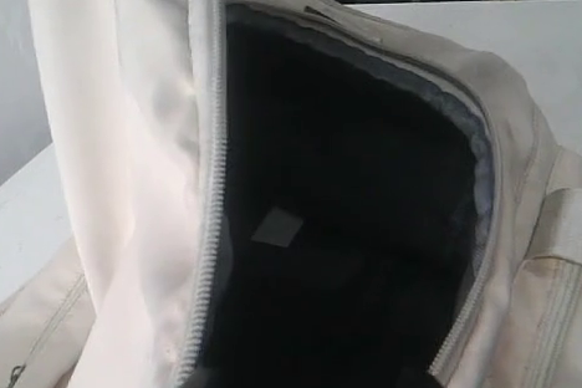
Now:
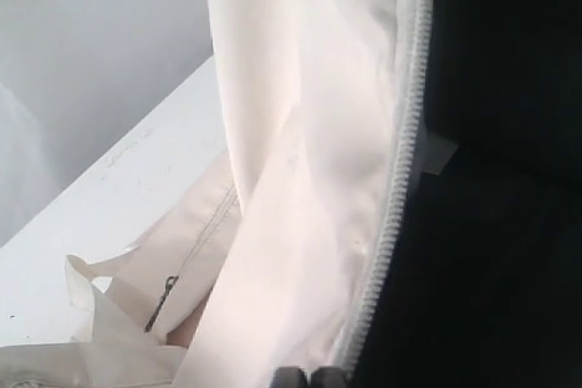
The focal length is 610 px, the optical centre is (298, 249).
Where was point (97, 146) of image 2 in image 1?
out of view
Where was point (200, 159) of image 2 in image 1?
[56, 234]
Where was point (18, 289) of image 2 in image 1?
out of view
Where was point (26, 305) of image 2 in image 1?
out of view
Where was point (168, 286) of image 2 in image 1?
[14, 377]
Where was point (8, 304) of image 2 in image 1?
out of view
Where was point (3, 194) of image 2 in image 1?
out of view
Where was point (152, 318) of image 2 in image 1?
out of view
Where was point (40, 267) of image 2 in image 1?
out of view
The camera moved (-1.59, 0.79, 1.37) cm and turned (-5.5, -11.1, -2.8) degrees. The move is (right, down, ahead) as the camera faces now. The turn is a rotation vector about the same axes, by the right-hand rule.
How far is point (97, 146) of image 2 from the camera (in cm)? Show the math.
Match in image 1: out of view, so can't triangulate
Estimated depth ≈ 76.9 cm
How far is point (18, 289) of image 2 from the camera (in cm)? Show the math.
Match in image 1: out of view, so can't triangulate
Estimated depth ≈ 59.2 cm
